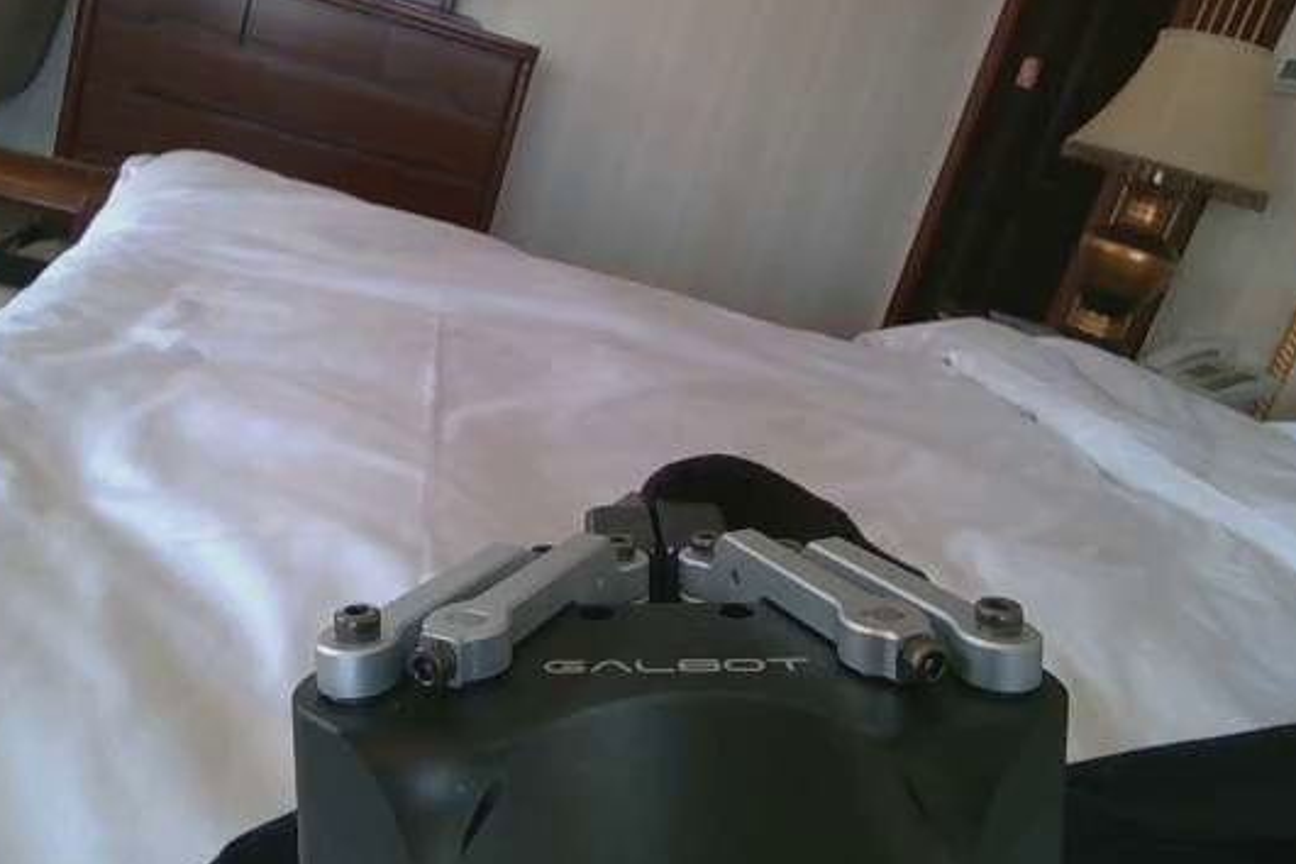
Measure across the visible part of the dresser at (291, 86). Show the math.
True size: about 112.7 cm
Edge pixels: (77, 36), (512, 139)
Size in pixels = sqrt((512 - 77)^2 + (139 - 36)^2) = 447 px
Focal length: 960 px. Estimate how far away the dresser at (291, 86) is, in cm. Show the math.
Distance = focal length * true size / size in pixels = 960 * 112.7 / 447 = 242.0 cm
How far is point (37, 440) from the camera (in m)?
0.490
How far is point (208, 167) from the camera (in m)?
1.115
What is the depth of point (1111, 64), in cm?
315.3
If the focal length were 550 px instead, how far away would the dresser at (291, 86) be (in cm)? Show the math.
Distance = focal length * true size / size in pixels = 550 * 112.7 / 447 = 138.7 cm
